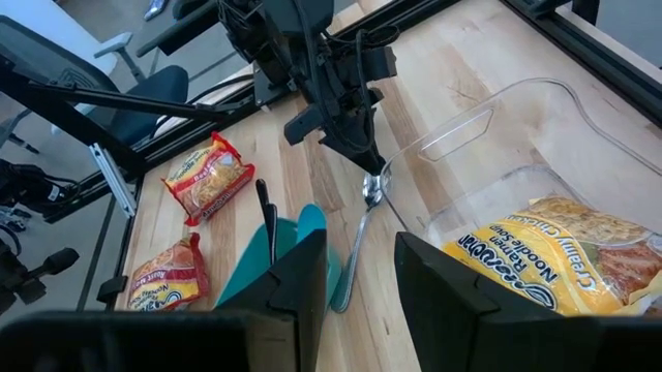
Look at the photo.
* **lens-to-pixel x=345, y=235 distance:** 0.406 meters
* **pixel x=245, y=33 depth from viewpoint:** 0.507 meters
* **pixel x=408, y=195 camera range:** 0.397 meters
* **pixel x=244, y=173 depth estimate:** 0.525 meters
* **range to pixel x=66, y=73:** 1.671 meters
